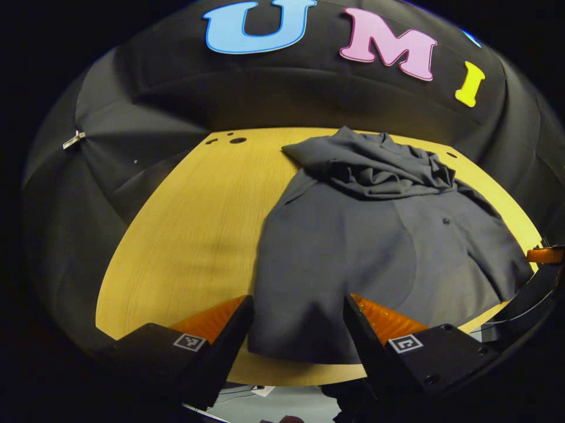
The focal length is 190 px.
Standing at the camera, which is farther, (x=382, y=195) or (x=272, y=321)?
(x=382, y=195)

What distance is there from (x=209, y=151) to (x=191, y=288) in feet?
1.478

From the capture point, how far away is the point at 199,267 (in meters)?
0.214

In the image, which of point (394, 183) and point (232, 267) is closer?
point (232, 267)

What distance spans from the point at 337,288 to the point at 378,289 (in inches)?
1.84

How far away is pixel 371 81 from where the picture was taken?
419mm

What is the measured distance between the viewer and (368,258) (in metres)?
0.205

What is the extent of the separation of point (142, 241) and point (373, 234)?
35.7 cm

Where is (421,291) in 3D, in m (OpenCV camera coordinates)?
(0.159, 0.107, 0.156)

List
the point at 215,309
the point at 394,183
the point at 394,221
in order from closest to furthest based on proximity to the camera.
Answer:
the point at 215,309
the point at 394,221
the point at 394,183

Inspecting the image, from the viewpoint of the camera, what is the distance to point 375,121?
567 mm

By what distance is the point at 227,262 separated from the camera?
0.219m

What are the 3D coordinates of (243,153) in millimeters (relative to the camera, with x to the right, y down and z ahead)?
(-107, -176, 478)

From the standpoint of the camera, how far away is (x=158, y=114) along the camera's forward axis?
0.487 metres

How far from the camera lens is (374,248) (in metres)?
0.214

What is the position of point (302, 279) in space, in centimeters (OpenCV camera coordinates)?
(2.0, 8.4, 19.3)

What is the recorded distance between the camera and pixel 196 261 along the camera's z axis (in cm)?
22.1

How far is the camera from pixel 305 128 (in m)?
0.624

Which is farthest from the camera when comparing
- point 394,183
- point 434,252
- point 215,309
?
point 394,183

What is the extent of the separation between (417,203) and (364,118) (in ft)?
1.586

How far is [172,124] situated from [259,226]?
619 millimetres

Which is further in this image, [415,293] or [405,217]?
[405,217]

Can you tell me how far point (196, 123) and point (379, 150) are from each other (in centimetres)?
63.2
